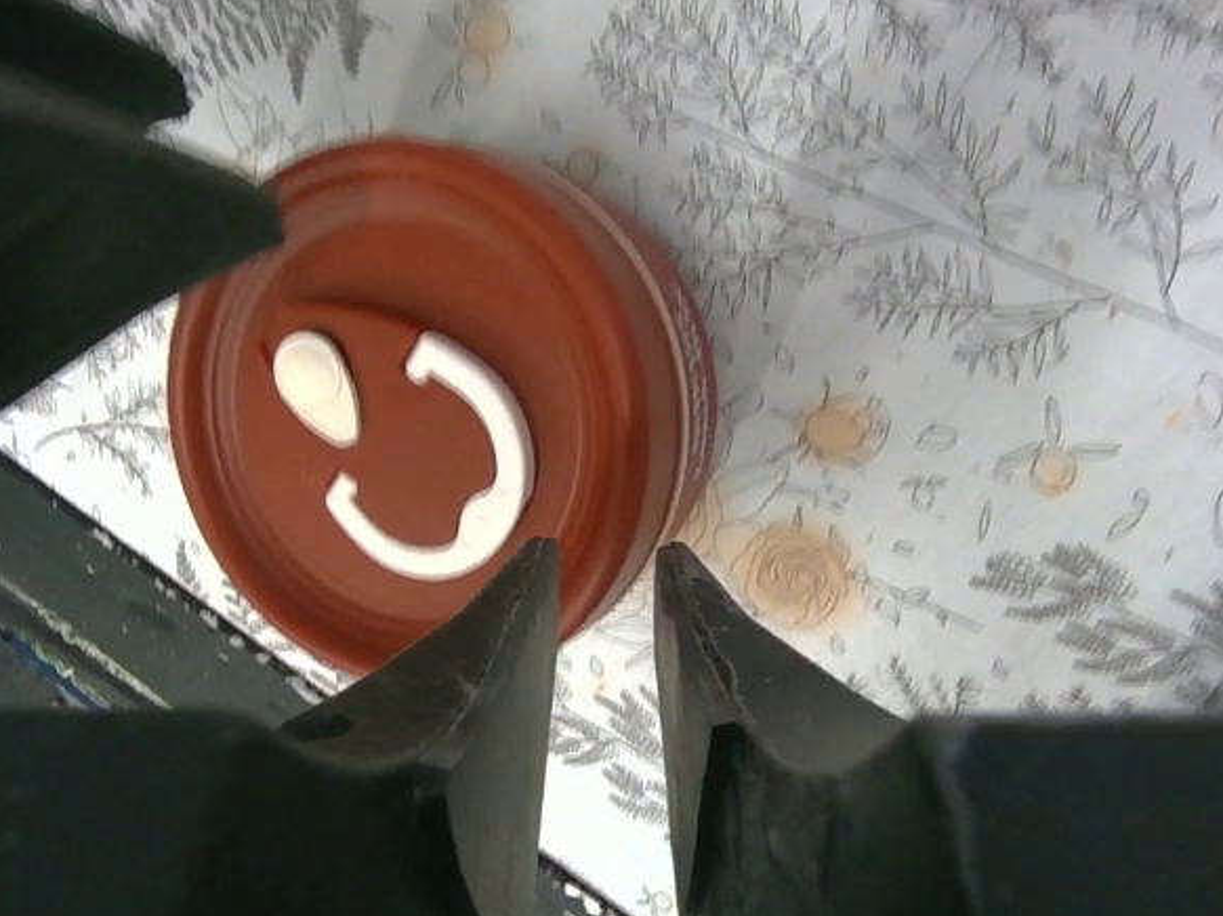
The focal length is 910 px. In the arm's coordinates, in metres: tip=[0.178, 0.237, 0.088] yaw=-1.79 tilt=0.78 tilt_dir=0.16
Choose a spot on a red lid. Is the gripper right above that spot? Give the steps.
Red lid: pixel (438, 461)
Where the gripper would land: (675, 507)
Error right in the picture ≈ -0.040 m
Error up in the picture ≈ 0.011 m
Picture right, in the arm's axes = (cos(yaw), sin(yaw)) = (cos(-1.79), sin(-1.79)) = (-0.217, -0.976)
Picture up, in the arm's axes = (-sin(yaw), cos(yaw)) = (0.976, -0.217)
Move = error right × picture right + error up × picture up = -0.040 × (-0.217, -0.976) + 0.011 × (0.976, -0.217) = (0.019, 0.037) m
Goal = tip + move = (0.178, 0.237) + (0.019, 0.037) = (0.197, 0.274) m
Distance to move = √(0.019² + 0.037²) = 0.042 m
Lined up (within 0.02 m)? 0.042 ≥ 0.02, so no
